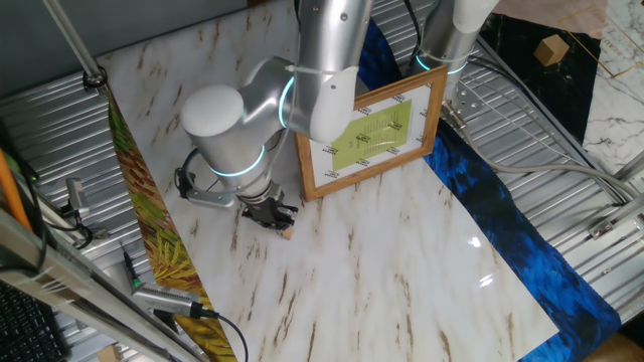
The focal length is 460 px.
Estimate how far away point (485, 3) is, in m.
0.903
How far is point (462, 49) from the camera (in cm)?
101.4
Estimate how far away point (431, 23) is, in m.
0.996
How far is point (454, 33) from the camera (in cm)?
96.9
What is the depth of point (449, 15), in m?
0.938
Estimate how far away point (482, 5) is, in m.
0.903
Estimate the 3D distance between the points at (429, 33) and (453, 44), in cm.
5.8
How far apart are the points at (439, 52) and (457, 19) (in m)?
0.104
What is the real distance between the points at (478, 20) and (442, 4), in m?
0.082
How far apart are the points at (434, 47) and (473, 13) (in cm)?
12.6
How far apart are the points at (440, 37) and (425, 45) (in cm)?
5.3
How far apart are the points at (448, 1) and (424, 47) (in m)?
0.147
